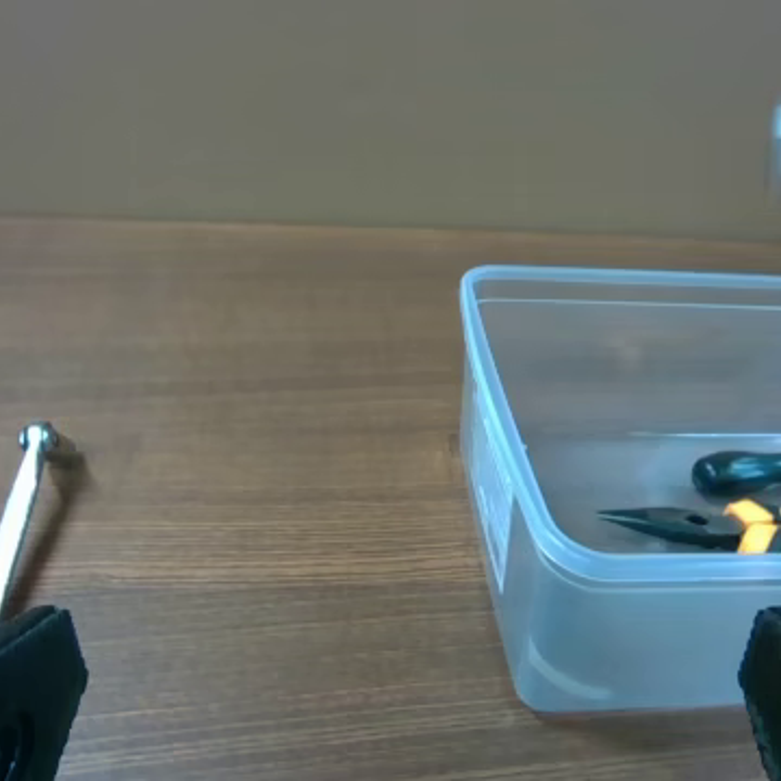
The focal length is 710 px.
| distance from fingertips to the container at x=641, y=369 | 30.1 centimeters |
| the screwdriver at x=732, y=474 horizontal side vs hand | Right |
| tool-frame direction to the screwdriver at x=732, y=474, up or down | Down |
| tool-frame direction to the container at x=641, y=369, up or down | Down |
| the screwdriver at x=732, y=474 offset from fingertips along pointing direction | 23.0 centimeters |
